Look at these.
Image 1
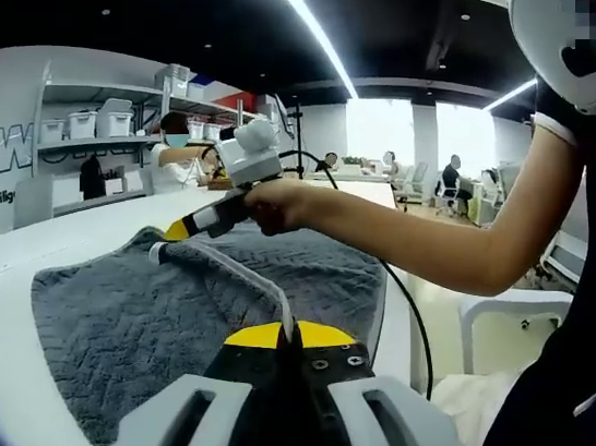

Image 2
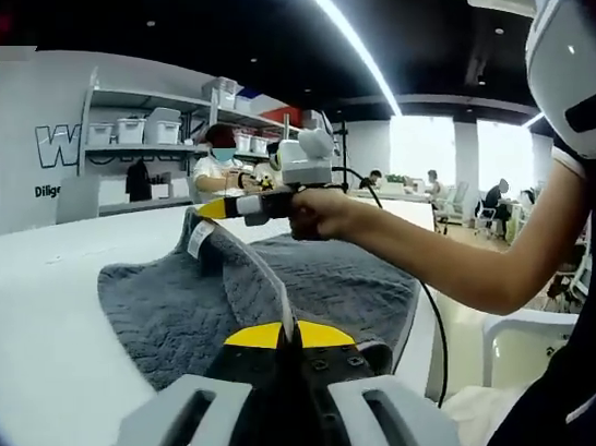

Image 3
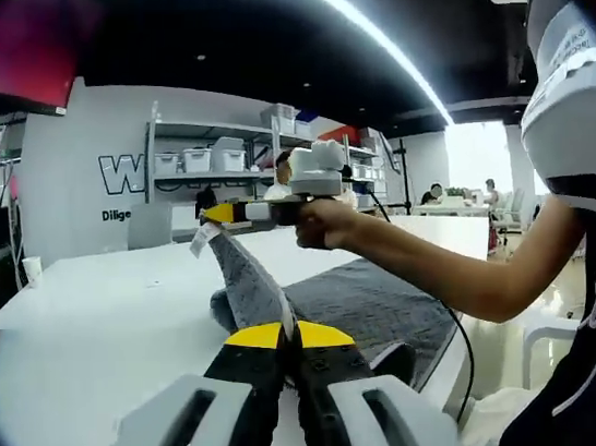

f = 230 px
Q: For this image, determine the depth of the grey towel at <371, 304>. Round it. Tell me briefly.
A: The grey towel at <371, 304> sits 35 centimeters from the camera.
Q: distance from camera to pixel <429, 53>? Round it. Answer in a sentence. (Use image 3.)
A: The estimated depth of pixel <429, 53> from the camera is 224 centimeters.
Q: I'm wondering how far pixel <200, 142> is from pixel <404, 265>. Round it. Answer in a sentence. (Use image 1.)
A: Measured in 3D, the distance from pixel <404, 265> to pixel <200, 142> is 318 centimeters.
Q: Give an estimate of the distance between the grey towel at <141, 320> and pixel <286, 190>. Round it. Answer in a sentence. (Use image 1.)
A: As the crow flies, the grey towel at <141, 320> to pixel <286, 190> is 20 centimeters.
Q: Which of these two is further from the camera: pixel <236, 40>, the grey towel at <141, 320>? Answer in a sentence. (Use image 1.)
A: In terms of distance to the camera, between pixel <236, 40> and the grey towel at <141, 320> the larger belongs to pixel <236, 40>.
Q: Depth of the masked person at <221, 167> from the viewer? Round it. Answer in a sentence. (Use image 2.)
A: Measured from the camera, the masked person at <221, 167> is 165 centimeters away.
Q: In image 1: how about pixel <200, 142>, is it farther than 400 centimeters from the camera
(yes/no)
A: no
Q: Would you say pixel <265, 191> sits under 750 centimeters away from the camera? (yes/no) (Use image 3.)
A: yes
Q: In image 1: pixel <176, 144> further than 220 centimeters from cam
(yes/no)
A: no
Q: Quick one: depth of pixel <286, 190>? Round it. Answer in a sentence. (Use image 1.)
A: As far as I can tell, pixel <286, 190> is 26 centimeters from the camera.
